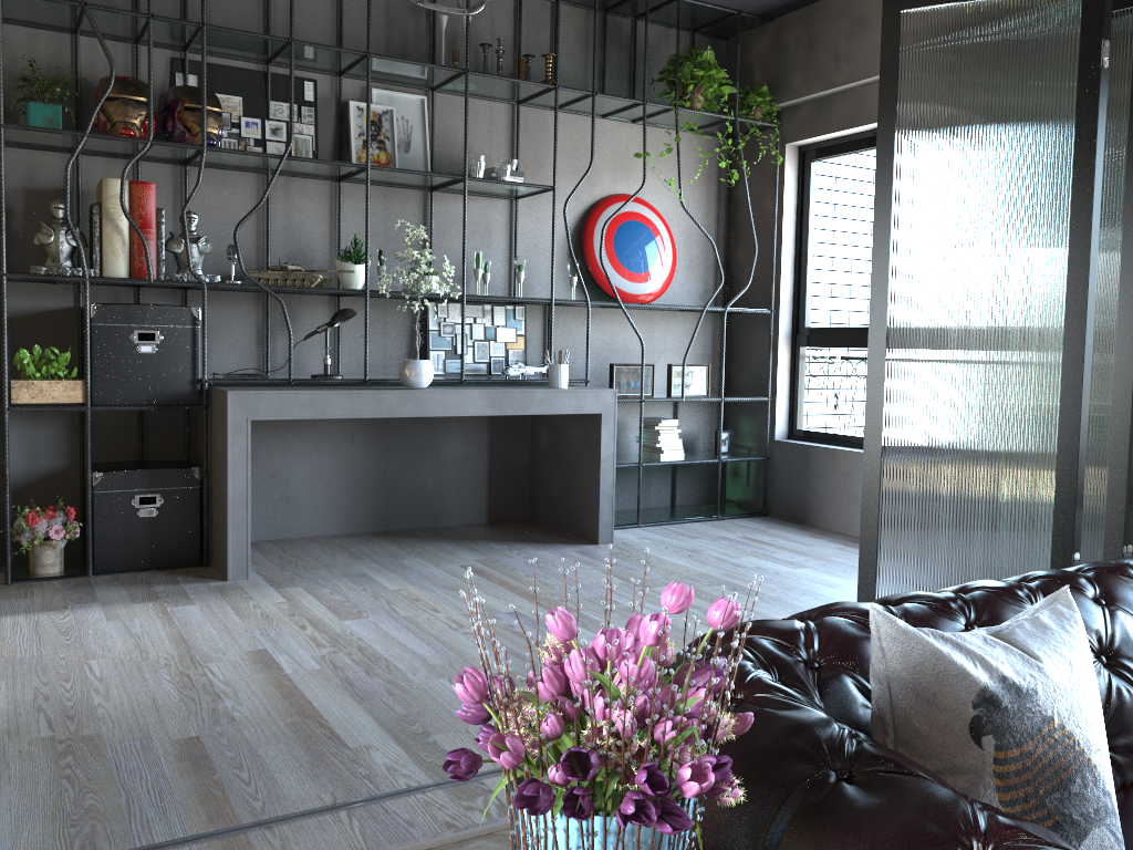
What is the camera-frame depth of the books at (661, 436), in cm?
638.4
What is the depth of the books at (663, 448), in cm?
638.4
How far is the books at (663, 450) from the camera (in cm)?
638.5
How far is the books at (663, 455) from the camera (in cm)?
638.5
